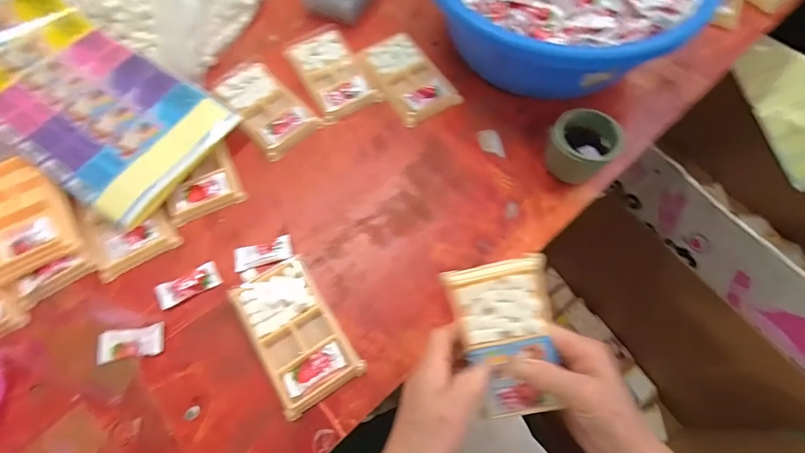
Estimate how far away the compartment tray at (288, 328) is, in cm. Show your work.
Endpoints: (260, 273), (328, 396)
True span ≈ 13.6 cm
Span in the image = √((328 − 260)² + (396 − 273)²) = 141 px
Focal length ≈ 400 px
Depth = focal length × true span / span in the image = 400 × 13.6 / 141 = 38.6 cm
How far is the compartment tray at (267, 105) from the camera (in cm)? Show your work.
Endpoints: (234, 67), (297, 142)
True span ≈ 12.2 cm
Span in the image = √((297 − 234)² + (142 − 67)²) = 98 px
Depth = focal length × true span / span in the image = 400 × 12.2 / 98 = 49.8 cm
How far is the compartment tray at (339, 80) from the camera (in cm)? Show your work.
Endpoints: (309, 35), (356, 110)
True span ≈ 11.8 cm
Span in the image = √((356 − 309)² + (110 − 35)²) = 89 px
Depth = focal length × true span / span in the image = 400 × 11.8 / 89 = 53.0 cm
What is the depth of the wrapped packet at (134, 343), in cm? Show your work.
Endpoints: (96, 349), (164, 337)
True span ≈ 6.7 cm
Span in the image = √((164 − 96)² + (349 − 337)²) = 69 px
Depth = focal length × true span / span in the image = 400 × 6.7 / 69 = 38.8 cm
